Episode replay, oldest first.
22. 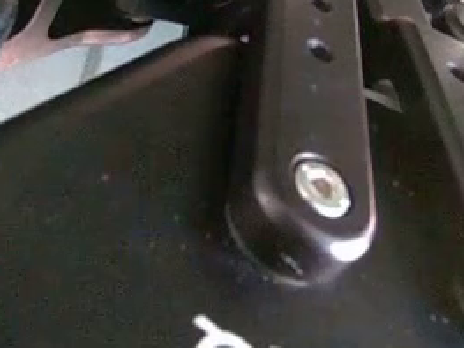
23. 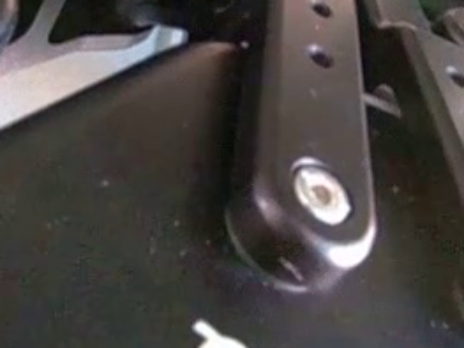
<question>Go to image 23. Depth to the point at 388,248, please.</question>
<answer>7.0 centimeters</answer>
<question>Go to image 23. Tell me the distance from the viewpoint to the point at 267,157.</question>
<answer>6.4 centimeters</answer>
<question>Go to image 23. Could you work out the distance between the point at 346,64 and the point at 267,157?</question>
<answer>2.3 centimeters</answer>
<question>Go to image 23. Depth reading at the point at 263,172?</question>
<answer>6.2 centimeters</answer>
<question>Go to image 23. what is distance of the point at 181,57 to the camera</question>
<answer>7.9 centimeters</answer>
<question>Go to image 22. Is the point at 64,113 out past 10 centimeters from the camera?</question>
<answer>no</answer>
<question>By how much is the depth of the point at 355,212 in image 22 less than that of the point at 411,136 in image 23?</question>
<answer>2.0 centimeters</answer>
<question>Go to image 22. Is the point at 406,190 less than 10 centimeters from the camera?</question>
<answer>yes</answer>
